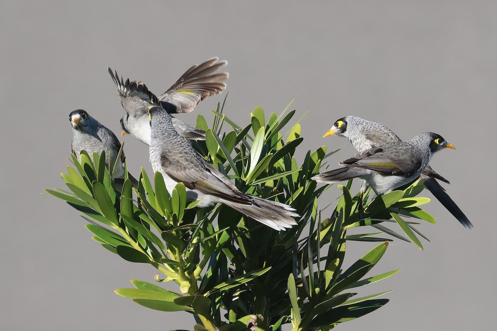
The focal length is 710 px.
> Before I go further, how long is the green leaf at (238,281)? (Unit: centimetres)
8.5
> Camera distance of the green leaf at (238,281)? (Unit: centimetres)
84.4
> How far off is the green leaf at (238,281) from the grey bird at (206,176)? (Unit: centimetres)
13.1
